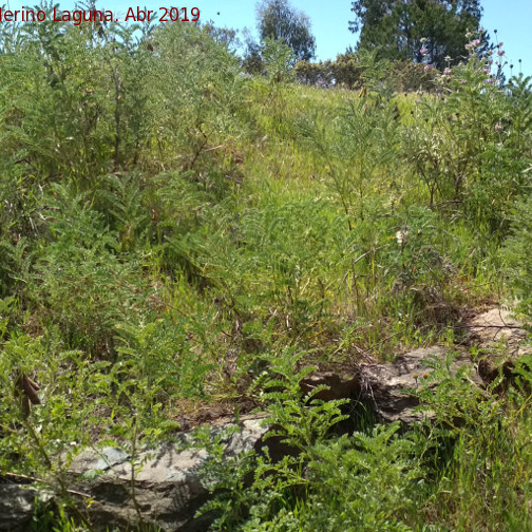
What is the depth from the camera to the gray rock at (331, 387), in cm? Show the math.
Edge pixels: (300, 385), (360, 385)
True size across the view ~ 29.9 cm
Size in the image = 360 - 300 = 60 px
Focal length ~ 720 px
Distance from the camera = focal length * true size / size in the image = 720 * 29.9 / 60 = 358.8 cm
